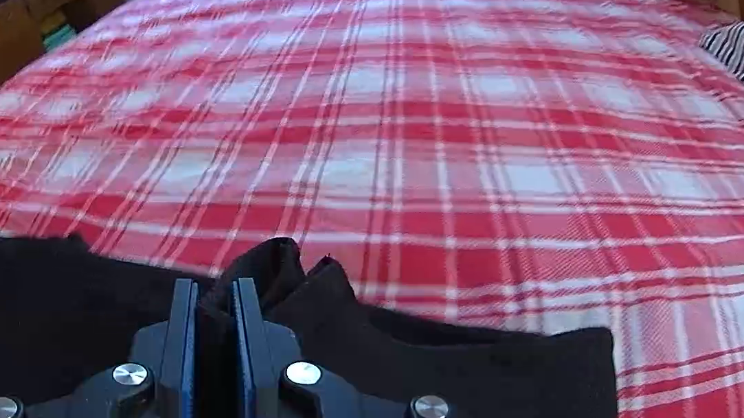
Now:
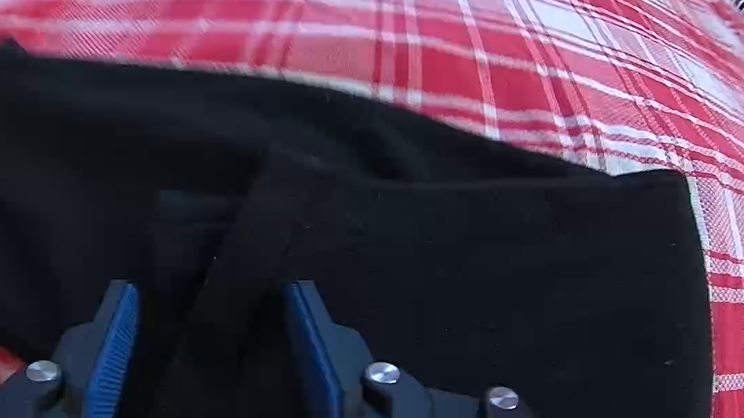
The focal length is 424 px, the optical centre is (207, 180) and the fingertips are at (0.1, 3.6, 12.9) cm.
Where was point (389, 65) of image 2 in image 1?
[375, 264]
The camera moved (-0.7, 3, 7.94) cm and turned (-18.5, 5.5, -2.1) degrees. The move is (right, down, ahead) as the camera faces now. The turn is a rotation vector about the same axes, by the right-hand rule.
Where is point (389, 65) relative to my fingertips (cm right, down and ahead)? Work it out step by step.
In image 1: (375, 264)
Lens distortion: too large to triangulate
Depth by eye ≈ 19.1 cm
Right of the camera ≈ 9.0 cm
Down from the camera ≈ -5.7 cm
From the fingertips = (right, down, depth) − fingertips = (9.0, -5.7, 19.1) − (0.1, 3.6, 12.9) = (8.9, -9.3, 6.2) cm
Would the fingertips close on that exact spot? no
